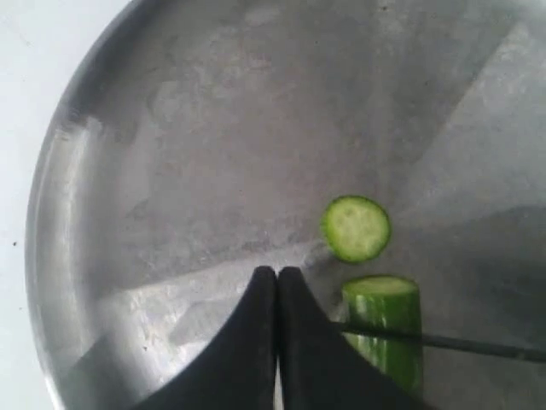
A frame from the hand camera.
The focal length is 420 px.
(1) How wide is the vegetable at (x=355, y=225), for grasping purposes?
Solution: Close to 0.9 in.
(2) Depth of the steel plate from the viewer?
Solution: About 7.0 in from the camera.
(3) How far away from the viewer does the vegetable at (x=355, y=225) sit?
Solution: The depth is 5.7 in.
